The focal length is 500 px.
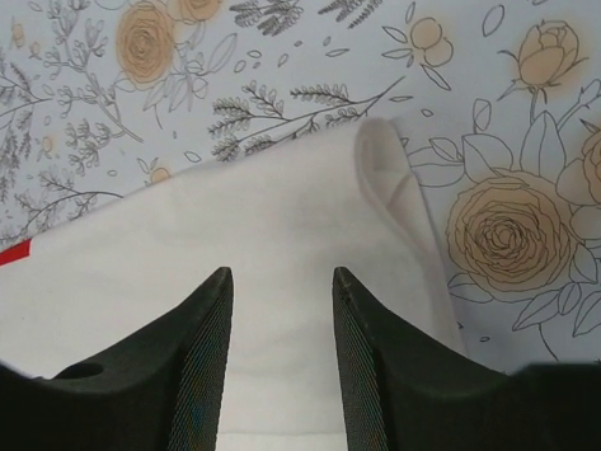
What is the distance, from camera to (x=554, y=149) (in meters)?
0.152

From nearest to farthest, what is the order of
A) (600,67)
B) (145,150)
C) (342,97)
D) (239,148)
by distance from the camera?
1. (600,67)
2. (342,97)
3. (239,148)
4. (145,150)

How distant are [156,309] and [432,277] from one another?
0.143m

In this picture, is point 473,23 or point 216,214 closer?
point 473,23

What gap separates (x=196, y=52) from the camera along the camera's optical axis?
21.7 cm

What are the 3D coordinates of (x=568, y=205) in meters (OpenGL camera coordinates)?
(0.081, 0.006, -0.152)

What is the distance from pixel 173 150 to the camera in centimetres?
23.2

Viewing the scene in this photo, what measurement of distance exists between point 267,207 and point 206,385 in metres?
0.107

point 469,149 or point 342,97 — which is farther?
point 342,97

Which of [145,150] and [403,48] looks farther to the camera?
[145,150]

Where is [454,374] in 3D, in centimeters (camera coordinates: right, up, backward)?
(2.2, -2.2, -7.4)

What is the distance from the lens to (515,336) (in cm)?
16.6

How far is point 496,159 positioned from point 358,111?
0.051 m

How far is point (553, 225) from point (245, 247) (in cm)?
11.6

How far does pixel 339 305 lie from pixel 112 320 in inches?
7.21

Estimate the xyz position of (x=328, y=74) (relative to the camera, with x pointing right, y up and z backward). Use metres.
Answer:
(0.010, 0.057, -0.186)

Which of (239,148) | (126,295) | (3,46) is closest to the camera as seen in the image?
(239,148)

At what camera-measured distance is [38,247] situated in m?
0.298

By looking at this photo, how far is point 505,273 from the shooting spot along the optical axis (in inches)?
6.47

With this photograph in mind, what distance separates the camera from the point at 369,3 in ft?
0.573

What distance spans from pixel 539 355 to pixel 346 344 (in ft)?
0.273

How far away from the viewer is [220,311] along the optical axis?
12.0 centimetres

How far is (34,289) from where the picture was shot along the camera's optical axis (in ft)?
1.010
